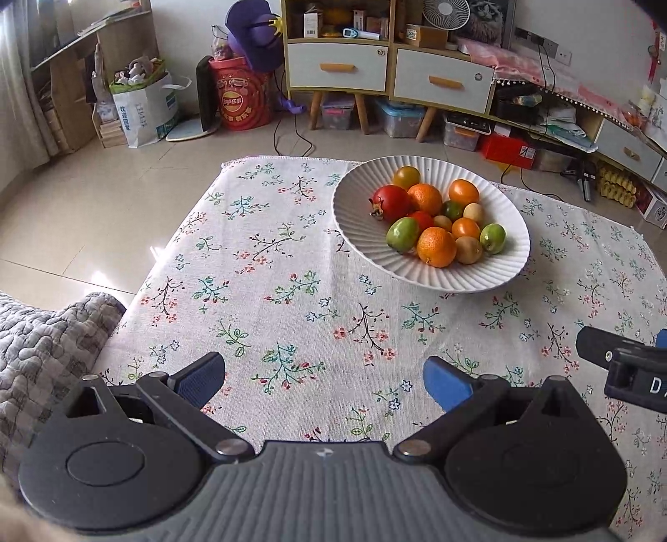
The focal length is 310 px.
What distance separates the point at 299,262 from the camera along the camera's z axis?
0.297 m

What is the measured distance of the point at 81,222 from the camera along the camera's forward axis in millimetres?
883

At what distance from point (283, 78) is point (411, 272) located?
1209 millimetres

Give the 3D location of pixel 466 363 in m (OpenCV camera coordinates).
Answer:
(0.116, 0.064, 0.229)

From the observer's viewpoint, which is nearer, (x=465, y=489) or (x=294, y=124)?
(x=465, y=489)

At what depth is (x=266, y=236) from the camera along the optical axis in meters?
0.321

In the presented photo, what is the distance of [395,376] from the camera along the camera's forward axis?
227mm

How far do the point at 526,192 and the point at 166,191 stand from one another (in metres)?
1.037

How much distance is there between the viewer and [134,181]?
1006 millimetres

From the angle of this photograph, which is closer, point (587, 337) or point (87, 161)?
point (587, 337)

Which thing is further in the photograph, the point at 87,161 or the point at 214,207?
the point at 87,161

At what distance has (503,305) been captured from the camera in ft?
0.849

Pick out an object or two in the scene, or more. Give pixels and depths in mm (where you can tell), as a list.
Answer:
- red pomegranate [391,201]: 285 mm
- grey quilted cushion [37,333]
- white ribbed bowl [505,274]: 234 mm
- floral cloth [259,267]: 295 mm

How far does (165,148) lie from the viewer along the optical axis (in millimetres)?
1147

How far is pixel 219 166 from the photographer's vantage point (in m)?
1.013

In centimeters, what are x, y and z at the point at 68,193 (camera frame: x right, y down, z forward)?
(-119.2, -42.6, 103.1)

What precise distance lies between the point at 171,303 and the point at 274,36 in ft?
3.601

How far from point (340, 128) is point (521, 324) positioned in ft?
3.654
